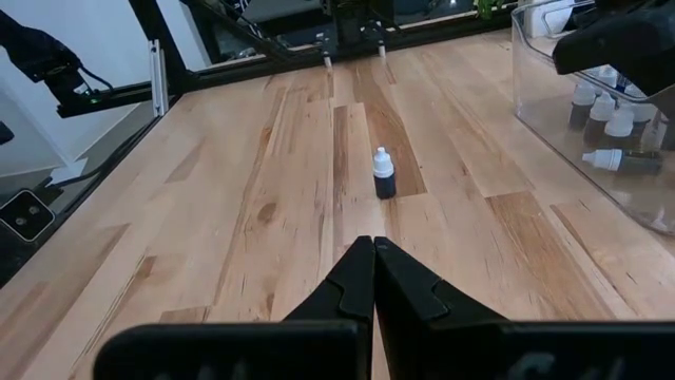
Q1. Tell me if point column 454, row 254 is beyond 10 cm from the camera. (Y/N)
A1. Y.

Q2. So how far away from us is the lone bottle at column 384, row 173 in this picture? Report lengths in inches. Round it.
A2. 12 in.

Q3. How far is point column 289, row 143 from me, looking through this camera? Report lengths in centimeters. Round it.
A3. 45 cm.

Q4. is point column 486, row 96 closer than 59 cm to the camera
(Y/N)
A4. Y.

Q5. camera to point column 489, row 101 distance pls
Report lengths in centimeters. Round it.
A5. 43 cm.

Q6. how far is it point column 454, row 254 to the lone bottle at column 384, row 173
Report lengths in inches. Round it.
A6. 4 in.

